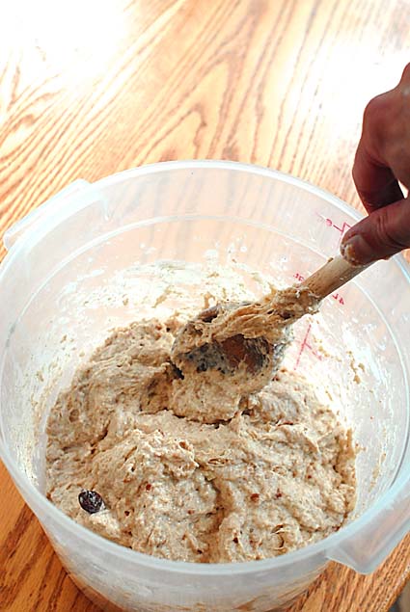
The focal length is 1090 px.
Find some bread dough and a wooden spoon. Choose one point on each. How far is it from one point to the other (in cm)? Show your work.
Bread dough: pixel (197, 458), depth ~ 69.8 cm
Wooden spoon: pixel (256, 327), depth ~ 69.6 cm
Difference across the image ~ 9.2 cm
Depth difference = 69.8 - 69.6 = 0.2 cm
Straight-line distance = sqrt(difference across the image**2 + depth difference**2) = sqrt(9.2**2 + 0.2**2) = 9.2 cm
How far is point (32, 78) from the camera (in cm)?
90.6
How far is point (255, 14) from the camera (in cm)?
97.1
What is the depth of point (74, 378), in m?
0.76
